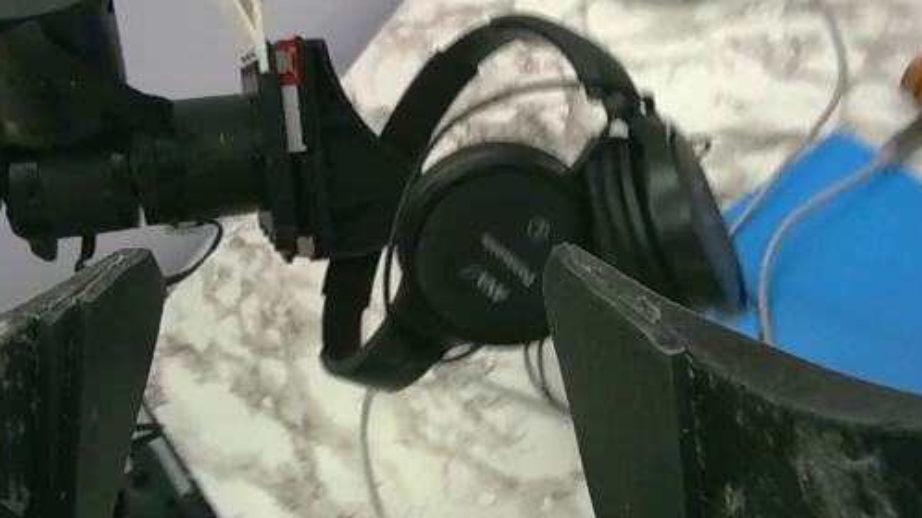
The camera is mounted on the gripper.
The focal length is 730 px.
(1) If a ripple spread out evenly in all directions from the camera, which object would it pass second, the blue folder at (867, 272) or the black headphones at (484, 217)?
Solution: the blue folder
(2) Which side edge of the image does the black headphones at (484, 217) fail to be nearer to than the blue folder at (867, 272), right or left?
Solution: right
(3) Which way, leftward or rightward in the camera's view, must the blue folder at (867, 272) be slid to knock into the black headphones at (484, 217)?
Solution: leftward
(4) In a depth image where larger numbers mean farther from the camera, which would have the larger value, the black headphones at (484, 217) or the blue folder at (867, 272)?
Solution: the blue folder
